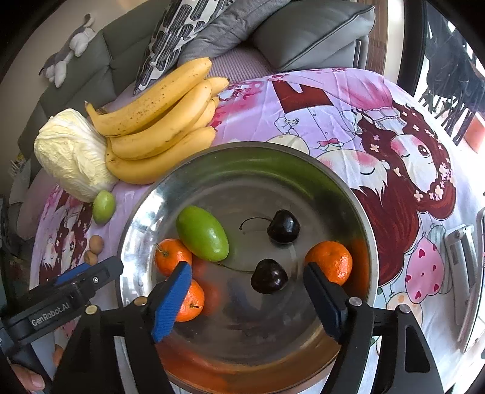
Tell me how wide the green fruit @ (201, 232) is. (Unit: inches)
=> ~1.4 in.
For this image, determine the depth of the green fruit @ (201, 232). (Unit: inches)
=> ~5.9 in.
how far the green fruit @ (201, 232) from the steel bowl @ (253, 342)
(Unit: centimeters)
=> ~10.5 cm.
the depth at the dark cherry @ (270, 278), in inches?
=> ~5.3 in.
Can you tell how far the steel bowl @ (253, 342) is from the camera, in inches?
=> ~5.1 in.
